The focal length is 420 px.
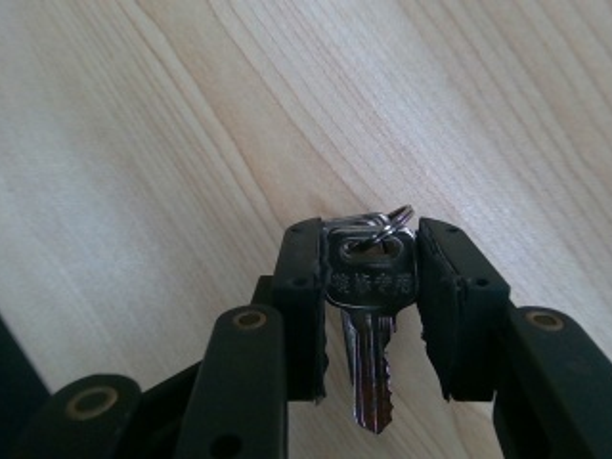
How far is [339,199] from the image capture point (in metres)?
0.13

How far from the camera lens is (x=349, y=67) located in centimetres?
12.8

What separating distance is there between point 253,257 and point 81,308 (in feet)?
0.18

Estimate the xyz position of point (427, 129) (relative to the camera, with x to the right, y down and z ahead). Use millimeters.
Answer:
(38, -31, 126)

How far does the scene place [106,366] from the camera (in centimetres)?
13.0

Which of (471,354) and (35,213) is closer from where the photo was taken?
(471,354)

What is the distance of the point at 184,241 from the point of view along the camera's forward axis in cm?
13.0

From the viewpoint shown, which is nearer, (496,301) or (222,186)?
(496,301)

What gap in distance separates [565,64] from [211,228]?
12.1cm

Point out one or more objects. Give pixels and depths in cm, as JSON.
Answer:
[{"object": "key", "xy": [370, 316], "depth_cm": 8.6}]

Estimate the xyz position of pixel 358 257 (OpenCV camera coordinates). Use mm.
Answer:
(11, 6, 89)

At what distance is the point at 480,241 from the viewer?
12.3 cm

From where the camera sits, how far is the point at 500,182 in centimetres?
12.3

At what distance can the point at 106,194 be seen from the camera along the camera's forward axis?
0.435 feet

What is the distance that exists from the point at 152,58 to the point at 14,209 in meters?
0.06

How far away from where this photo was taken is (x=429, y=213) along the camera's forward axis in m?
0.12

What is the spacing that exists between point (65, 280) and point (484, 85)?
0.14m
